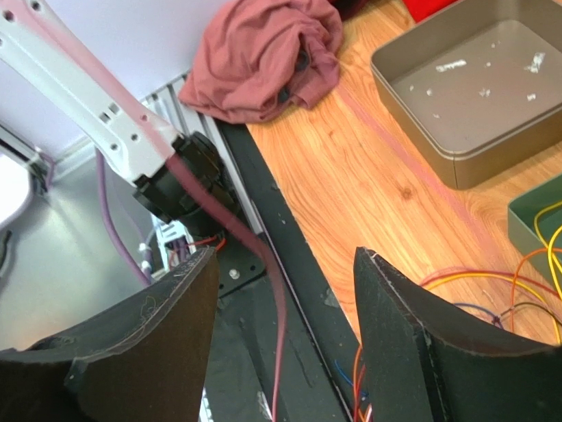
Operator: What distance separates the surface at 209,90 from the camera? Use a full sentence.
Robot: Measured from the camera, the surface at 209,90 is 25 inches away.
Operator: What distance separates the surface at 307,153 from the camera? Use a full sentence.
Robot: Measured from the camera, the surface at 307,153 is 21 inches away.
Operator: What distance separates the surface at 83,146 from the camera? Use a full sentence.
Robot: Measured from the camera, the surface at 83,146 is 29 inches away.
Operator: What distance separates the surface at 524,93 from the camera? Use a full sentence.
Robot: Measured from the camera, the surface at 524,93 is 18 inches away.
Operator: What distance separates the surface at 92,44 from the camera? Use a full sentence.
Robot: Measured from the camera, the surface at 92,44 is 26 inches away.
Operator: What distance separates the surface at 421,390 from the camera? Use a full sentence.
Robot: Measured from the camera, the surface at 421,390 is 3 inches away.
